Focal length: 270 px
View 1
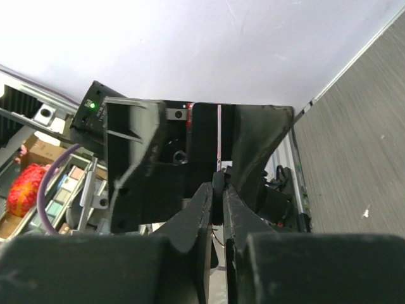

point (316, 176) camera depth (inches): 20
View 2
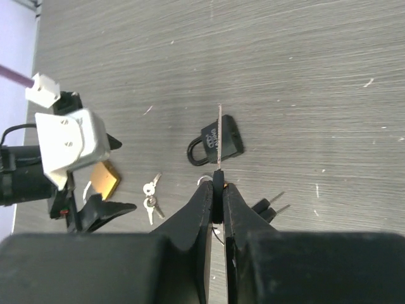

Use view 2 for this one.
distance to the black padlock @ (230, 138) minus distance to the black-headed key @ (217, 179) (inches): 9
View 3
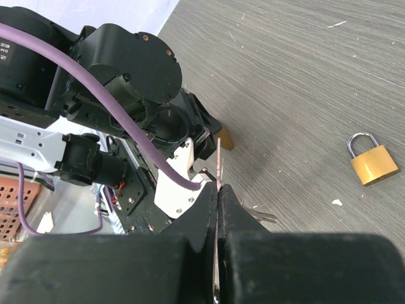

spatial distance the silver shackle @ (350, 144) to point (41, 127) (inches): 12
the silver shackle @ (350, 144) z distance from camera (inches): 12
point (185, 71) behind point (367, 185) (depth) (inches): 11
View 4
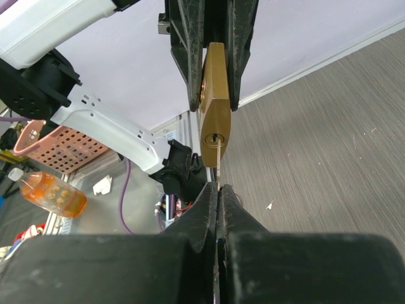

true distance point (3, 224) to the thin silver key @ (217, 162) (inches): 134
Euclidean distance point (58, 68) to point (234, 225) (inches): 17
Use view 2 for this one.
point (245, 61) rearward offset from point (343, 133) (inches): 3
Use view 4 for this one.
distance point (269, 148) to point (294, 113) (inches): 4
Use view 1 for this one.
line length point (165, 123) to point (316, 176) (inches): 17
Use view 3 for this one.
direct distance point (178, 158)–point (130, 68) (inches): 5
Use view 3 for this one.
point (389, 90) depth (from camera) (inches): 11
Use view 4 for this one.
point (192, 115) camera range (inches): 33
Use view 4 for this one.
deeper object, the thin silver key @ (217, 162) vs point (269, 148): point (269, 148)
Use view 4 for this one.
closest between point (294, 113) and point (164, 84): point (294, 113)
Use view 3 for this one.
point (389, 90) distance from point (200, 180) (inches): 9
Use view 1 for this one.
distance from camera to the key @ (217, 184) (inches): 5
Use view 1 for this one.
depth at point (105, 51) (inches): 27
